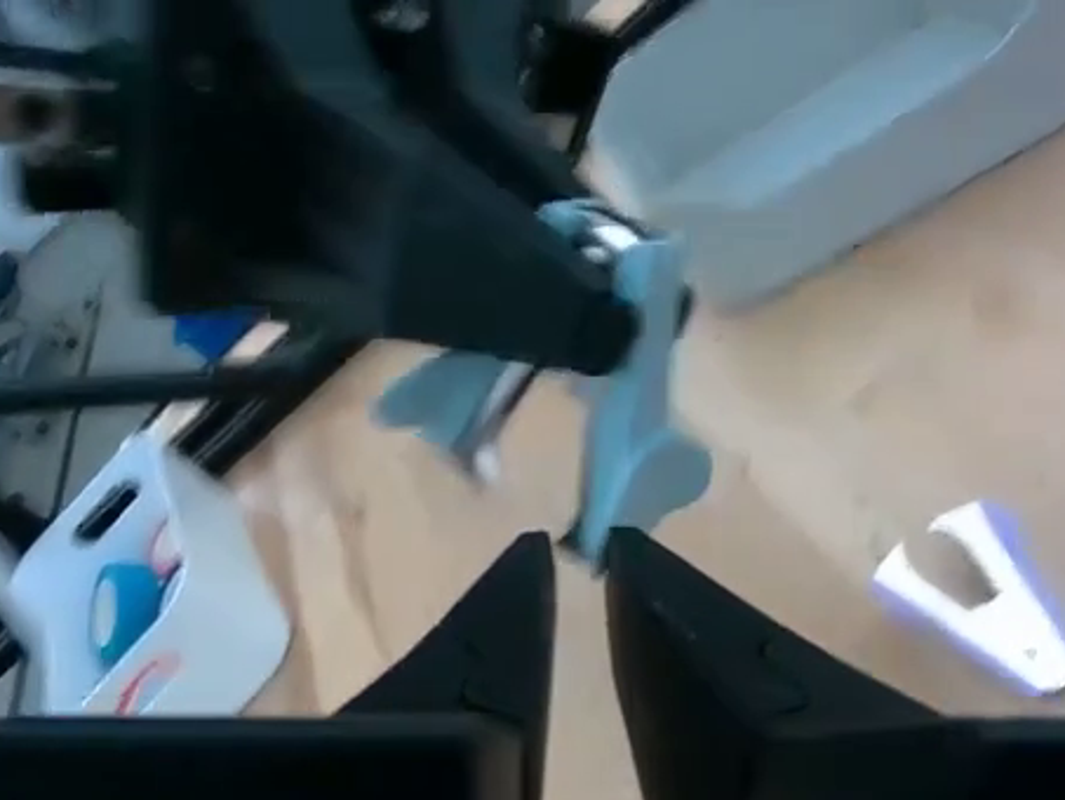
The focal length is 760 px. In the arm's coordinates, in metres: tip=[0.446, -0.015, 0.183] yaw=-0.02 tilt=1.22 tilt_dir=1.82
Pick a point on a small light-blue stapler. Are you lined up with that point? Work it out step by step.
Small light-blue stapler: at (626, 375)
Where the gripper would land if lowered straight down: below the picture
Gap right in the picture ≈ 0.016 m
Gap up in the picture ≈ 0.020 m
Picture right, in the arm's axes = (cos(yaw), sin(yaw)) = (cos(-0.02), sin(-0.02)) = (1.000, -0.020)
Picture up, in the arm's axes = (-sin(yaw), cos(yaw)) = (0.020, 1.000)
Move = gap right * picture right + gap up * picture up = 0.016 * (1.000, -0.020) + 0.020 * (0.020, 1.000) = (0.016, 0.020) m
Target = tip + move = (0.446, -0.015) + (0.016, 0.020) = (0.462, 0.005) m
Length of the move = sqrt(0.016^2 + 0.020^2) = 0.026 m
Lined up (within 0.02 m)? 0.026 >= 0.02, so no
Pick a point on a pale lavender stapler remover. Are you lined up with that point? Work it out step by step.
Pale lavender stapler remover: at (969, 617)
Where the gripper would land if lowered straight down: below the picture
Gap right in the picture ≈ 0.039 m
Gap up in the picture ≈ 0.055 m
Picture right, in the arm's axes = (cos(yaw), sin(yaw)) = (cos(-0.02), sin(-0.02)) = (1.000, -0.020)
Picture up, in the arm's axes = (-sin(yaw), cos(yaw)) = (0.020, 1.000)
Move = gap right * picture right + gap up * picture up = 0.039 * (1.000, -0.020) + 0.055 * (0.020, 1.000) = (0.040, 0.054) m
Target = tip + move = (0.446, -0.015) + (0.040, 0.054) = (0.486, 0.039) m
Length of the move = sqrt(0.040^2 + 0.054^2) = 0.067 m
Lined up (within 0.02 m)? 0.067 >= 0.02, so no
